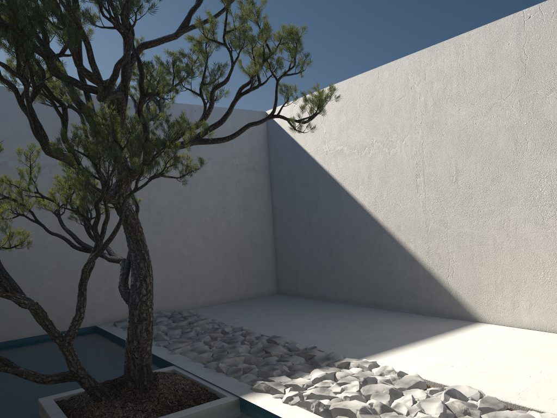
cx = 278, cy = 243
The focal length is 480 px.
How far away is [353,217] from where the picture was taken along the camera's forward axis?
19.4ft

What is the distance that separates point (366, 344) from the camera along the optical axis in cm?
411

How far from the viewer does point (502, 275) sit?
174 inches

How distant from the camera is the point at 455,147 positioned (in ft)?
15.4

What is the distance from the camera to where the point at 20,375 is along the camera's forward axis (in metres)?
2.78

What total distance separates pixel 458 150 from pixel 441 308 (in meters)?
1.61

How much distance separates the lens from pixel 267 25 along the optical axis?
2.56 m

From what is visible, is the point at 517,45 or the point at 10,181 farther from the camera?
the point at 517,45

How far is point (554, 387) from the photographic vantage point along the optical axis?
288 centimetres

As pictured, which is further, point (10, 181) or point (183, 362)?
point (183, 362)

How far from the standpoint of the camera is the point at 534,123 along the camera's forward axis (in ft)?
13.4

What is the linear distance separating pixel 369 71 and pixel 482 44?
4.60 ft

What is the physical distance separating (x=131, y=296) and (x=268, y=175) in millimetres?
4486

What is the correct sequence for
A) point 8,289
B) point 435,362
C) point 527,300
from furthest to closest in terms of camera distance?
point 527,300 > point 435,362 > point 8,289

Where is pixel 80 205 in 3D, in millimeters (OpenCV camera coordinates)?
(-1020, -198, 2475)

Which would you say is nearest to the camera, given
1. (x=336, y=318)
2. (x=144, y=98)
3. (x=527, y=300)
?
(x=144, y=98)

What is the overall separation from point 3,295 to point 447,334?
348 cm

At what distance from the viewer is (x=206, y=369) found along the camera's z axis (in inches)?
146

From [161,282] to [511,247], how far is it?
413 cm

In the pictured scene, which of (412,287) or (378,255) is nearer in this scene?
(412,287)

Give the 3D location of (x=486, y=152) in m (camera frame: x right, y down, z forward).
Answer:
(1.92, -0.85, 4.46)

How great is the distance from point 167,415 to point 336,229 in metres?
3.78

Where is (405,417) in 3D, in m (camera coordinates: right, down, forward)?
(0.66, 0.90, 2.50)
